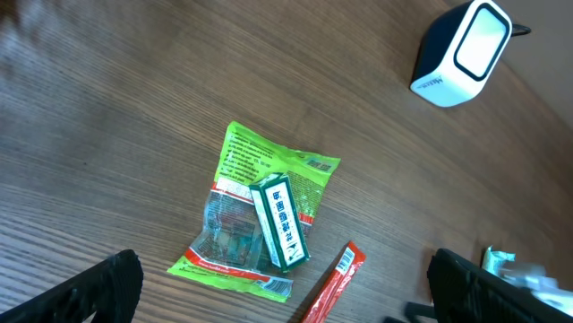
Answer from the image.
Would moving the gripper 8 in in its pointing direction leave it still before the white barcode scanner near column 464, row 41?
yes
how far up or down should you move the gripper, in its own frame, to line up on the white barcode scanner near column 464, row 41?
It's 1.9 in up in the gripper's frame.
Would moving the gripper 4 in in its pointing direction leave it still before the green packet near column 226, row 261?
yes
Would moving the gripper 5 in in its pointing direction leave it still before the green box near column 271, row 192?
yes
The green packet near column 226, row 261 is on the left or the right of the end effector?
Pretty sure it's left.
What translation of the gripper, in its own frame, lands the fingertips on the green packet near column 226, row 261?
You'd move 2.3 in left, 5.4 in down and 5.5 in forward.
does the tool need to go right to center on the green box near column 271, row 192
no
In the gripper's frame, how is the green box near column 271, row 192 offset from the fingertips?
The hand-frame displacement from the fingertips to the green box near column 271, row 192 is 0.6 in left, 3.1 in down and 6.8 in forward.
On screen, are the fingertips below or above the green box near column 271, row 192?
The fingertips appear below the green box near column 271, row 192 in the frame.
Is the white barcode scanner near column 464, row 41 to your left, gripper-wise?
no
